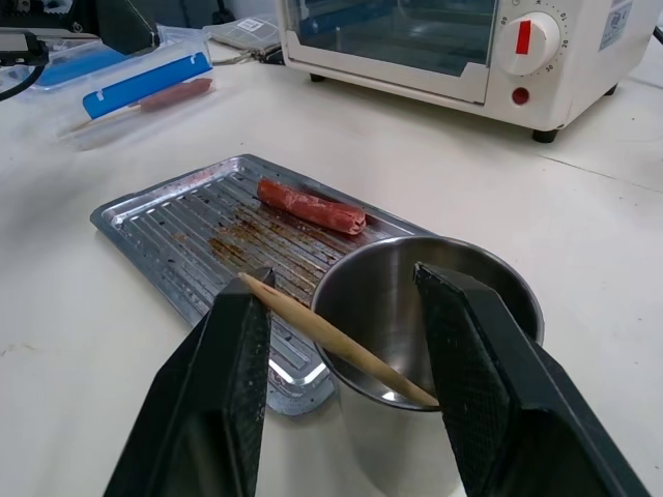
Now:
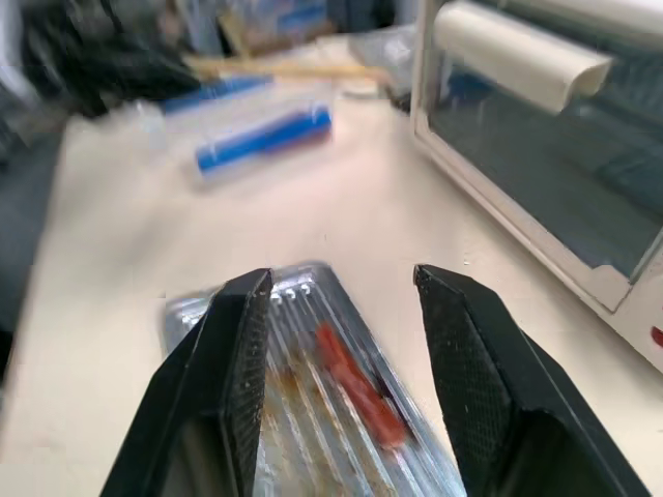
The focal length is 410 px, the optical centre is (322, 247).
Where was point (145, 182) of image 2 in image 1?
[32, 158]
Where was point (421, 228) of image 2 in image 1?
[320, 120]
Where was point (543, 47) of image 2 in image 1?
out of view
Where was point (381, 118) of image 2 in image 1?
[255, 70]
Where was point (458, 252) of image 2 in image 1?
[357, 125]
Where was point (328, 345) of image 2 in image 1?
[273, 197]
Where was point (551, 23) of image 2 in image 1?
out of view
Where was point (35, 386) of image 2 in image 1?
out of view
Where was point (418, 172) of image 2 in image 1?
[302, 92]
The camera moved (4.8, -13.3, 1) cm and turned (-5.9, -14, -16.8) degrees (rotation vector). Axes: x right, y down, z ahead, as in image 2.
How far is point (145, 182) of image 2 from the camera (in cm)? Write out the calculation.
In image 1: (32, 158)
Lens distortion: small
Without the rotation = (32, 158) rotated by (5.9, 14, 16.8) degrees = (193, 66)
Shift in y = 66 - 182 = -116 px
Pixels from centre = 66 - 247 = -181 px
Depth = (focal length × move down - pixels from centre × move ahead) / shift = (410 × (-13.3) - (-181) × 1) / (-116) = (-5453 - (-181)) / (-116) = -5272 / (-116) = 45.4 cm
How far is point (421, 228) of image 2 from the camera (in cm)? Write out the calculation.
In image 1: (320, 120)
Lens distortion: small
Without the rotation = (320, 120) rotated by (5.9, 14, 16.8) degrees = (470, 87)
Shift in y = 87 - 228 = -141 px
Pixels from centre = 87 - 247 = -160 px
Depth = (focal length × move down - pixels from centre × move ahead) / shift = (410 × (-13.3) - (-160) × 1) / (-141) = (-5453 - (-160)) / (-141) = -5293 / (-141) = 37.5 cm
